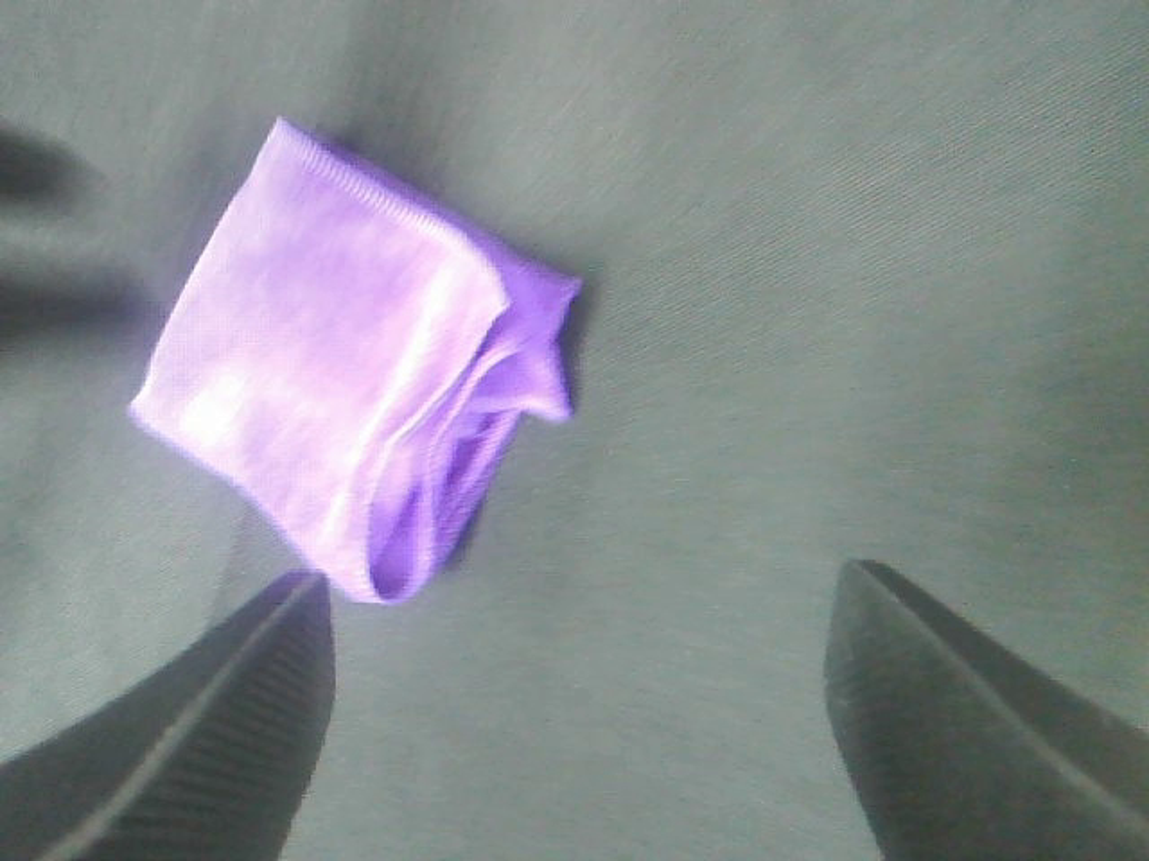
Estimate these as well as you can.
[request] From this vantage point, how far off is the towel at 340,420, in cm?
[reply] 37.6 centimeters
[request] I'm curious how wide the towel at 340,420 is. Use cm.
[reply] 15.9 centimeters
